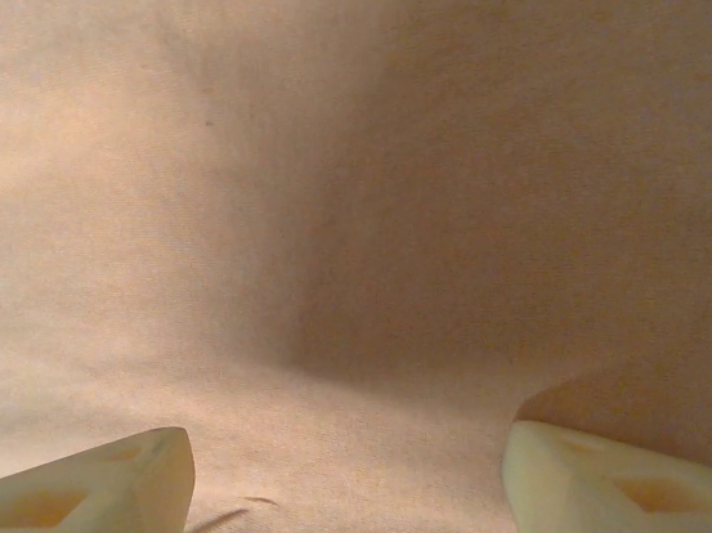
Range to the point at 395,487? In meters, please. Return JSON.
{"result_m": 0.105}

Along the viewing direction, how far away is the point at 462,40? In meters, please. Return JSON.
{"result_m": 0.086}

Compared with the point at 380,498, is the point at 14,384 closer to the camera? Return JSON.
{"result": false}

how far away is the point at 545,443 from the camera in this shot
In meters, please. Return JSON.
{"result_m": 0.082}

